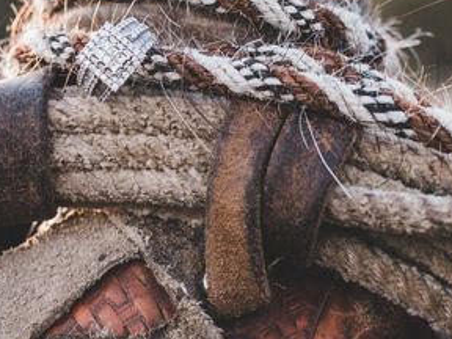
distance from camera to the leather strap at column 239, row 211: 36 centimetres.
pixel column 222, row 196 depth: 37 centimetres.
camera range to the leather loop on saddle at column 267, row 198: 36 centimetres.
pixel column 270, row 91 depth: 37 centimetres.
